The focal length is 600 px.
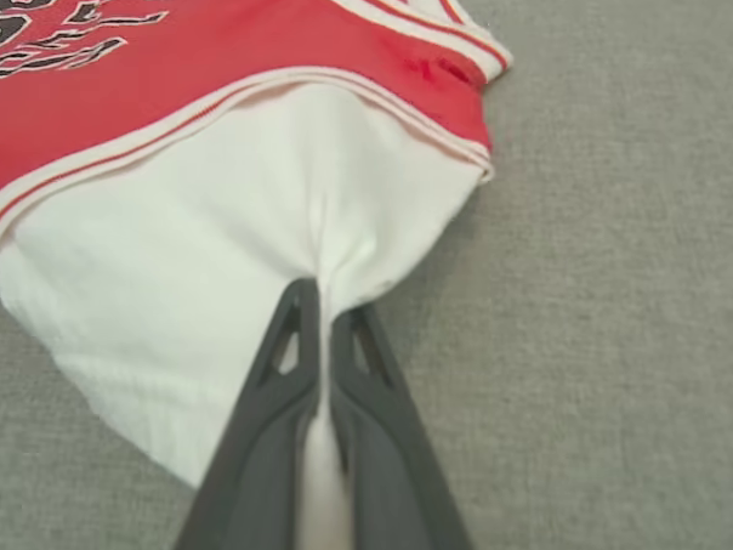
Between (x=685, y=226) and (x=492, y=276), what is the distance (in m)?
0.062

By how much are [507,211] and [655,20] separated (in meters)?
0.124

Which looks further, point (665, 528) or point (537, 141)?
point (537, 141)

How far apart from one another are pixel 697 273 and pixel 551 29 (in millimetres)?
122

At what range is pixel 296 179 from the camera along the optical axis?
5.19 inches

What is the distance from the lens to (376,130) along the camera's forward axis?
153mm

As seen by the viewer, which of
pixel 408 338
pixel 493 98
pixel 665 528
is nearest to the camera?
pixel 665 528

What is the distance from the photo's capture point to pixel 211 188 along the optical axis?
141 mm

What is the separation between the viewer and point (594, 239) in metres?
0.182

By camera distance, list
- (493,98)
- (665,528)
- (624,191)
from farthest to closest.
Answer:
(493,98), (624,191), (665,528)

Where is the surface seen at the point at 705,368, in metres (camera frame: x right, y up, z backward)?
(0.088, -0.024, -0.159)

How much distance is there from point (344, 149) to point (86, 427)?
0.102 metres

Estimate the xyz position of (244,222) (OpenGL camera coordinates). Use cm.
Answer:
(-2.8, 1.2, -13.2)

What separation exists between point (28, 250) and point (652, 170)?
0.617 ft

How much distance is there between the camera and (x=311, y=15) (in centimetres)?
23.5

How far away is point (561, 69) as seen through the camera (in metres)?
0.227

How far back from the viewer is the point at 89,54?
0.232 m

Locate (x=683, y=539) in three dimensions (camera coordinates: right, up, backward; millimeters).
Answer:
(71, -60, -138)

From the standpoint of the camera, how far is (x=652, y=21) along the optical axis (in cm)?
24.3

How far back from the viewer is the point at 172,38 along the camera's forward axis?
0.234m

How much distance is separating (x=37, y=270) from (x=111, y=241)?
0.024 m

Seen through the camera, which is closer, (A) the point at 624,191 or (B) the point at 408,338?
(B) the point at 408,338

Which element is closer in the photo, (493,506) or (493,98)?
(493,506)
